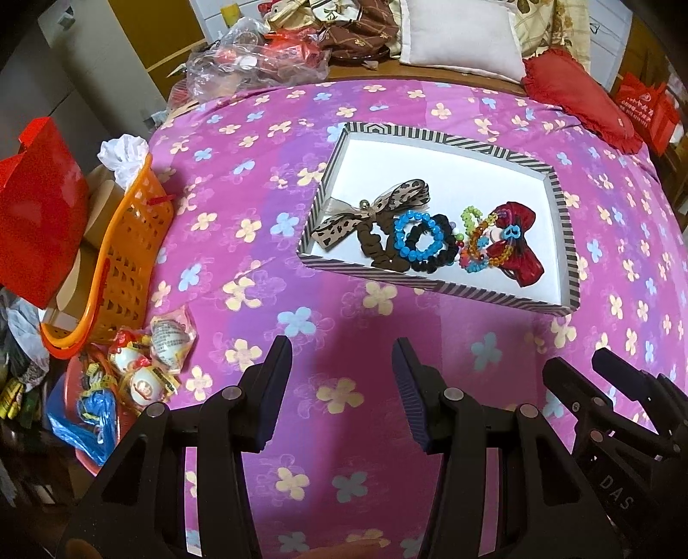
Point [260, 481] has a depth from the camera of 22 centimeters.
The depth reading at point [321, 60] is 55 centimeters.
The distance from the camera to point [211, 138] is 43 centimeters.
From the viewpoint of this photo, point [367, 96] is 43 centimeters away.
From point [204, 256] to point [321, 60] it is 64 centimeters.
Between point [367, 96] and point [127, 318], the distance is 56 centimeters.
